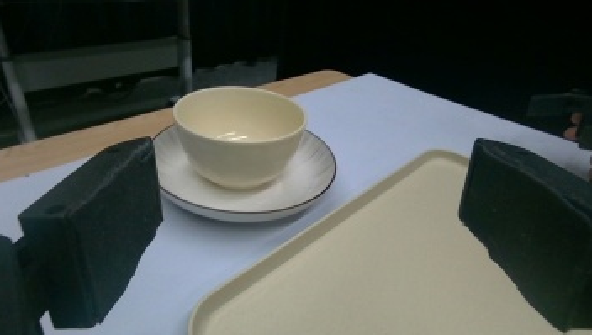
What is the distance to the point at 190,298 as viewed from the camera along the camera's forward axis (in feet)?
0.803

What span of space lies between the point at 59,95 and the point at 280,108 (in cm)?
203.6

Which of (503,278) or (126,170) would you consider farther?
(503,278)

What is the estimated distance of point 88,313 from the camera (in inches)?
2.64

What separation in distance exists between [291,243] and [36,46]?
75.93 inches

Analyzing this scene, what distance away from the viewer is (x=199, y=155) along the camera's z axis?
303mm

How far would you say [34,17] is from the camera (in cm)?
161.7

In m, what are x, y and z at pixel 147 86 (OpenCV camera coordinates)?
(-0.914, -0.495, 2.218)

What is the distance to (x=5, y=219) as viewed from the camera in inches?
11.18

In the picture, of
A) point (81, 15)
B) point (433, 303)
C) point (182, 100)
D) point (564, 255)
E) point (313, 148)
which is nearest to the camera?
point (564, 255)

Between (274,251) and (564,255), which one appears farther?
(274,251)

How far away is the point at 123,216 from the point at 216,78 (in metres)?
2.452

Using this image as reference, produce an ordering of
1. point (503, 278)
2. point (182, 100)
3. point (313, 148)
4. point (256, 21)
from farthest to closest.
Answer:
1. point (256, 21)
2. point (313, 148)
3. point (182, 100)
4. point (503, 278)

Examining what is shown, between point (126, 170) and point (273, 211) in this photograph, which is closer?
point (126, 170)

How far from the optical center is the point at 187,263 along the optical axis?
27.0 cm

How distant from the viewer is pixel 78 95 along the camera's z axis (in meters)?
2.004

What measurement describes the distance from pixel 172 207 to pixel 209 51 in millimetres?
2317

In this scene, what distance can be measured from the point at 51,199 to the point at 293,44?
1.495 metres

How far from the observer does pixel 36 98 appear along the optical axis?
6.094 ft

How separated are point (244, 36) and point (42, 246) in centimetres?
269.2

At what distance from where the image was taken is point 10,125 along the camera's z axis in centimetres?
165.0

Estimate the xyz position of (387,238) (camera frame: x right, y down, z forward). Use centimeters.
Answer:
(8.0, 6.2, 31.9)

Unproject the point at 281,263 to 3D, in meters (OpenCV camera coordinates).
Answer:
(-0.011, 0.073, 0.277)
